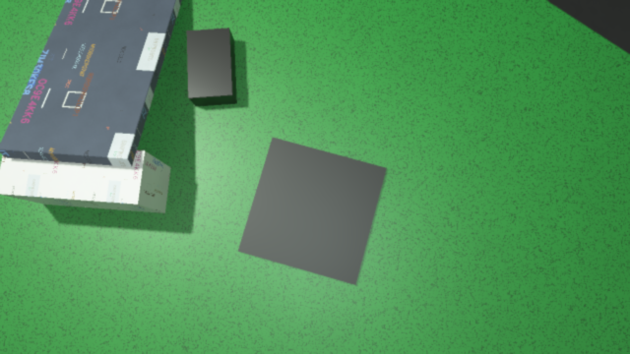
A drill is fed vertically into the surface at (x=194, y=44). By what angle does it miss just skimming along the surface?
90°
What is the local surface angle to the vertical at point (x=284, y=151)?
90°
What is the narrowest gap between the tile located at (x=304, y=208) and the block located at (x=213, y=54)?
4.6 centimetres
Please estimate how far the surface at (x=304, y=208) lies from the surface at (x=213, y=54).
15.7 centimetres
